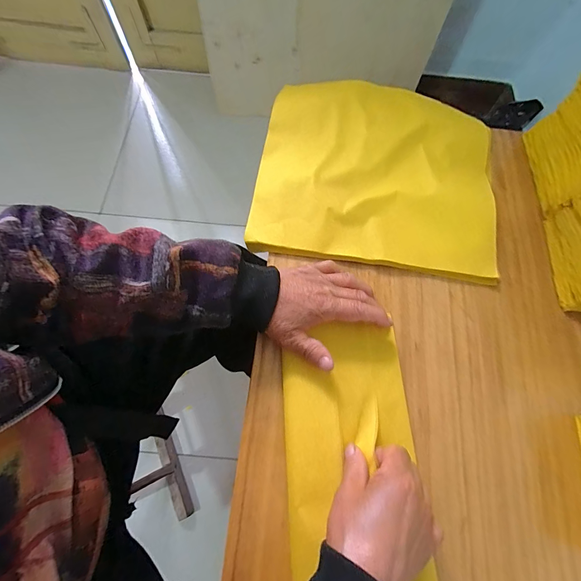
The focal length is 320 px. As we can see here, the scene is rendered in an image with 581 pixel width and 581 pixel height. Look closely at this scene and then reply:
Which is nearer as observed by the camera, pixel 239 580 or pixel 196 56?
pixel 239 580

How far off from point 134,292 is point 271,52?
2.985 feet

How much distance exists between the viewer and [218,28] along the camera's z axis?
855 millimetres

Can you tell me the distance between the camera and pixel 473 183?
16.07 inches

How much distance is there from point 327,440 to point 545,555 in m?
0.221

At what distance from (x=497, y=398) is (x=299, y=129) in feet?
1.326

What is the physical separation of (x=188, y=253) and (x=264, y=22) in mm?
886

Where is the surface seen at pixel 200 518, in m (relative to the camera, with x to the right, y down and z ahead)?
(-0.186, 0.471, 0.663)

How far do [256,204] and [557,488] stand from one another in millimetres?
431

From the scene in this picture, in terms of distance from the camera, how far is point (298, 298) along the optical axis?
0.313 m

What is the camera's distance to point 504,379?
34.5cm

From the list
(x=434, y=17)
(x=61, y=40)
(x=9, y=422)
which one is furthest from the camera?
(x=61, y=40)

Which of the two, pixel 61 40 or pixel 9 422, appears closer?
pixel 9 422

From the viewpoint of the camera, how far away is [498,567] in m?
0.285

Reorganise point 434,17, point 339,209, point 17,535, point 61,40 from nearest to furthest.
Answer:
point 17,535 < point 339,209 < point 434,17 < point 61,40

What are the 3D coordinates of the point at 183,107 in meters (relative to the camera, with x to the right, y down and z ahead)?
(-0.360, -0.614, 1.077)

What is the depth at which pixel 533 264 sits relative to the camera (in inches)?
15.48

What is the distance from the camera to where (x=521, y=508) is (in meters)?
0.301

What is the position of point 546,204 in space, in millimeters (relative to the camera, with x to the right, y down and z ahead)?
(328, -111, 412)

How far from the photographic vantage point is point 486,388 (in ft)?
1.115

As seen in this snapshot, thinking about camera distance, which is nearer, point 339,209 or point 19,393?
point 19,393

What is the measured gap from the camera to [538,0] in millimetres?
801

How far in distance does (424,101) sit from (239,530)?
0.576m
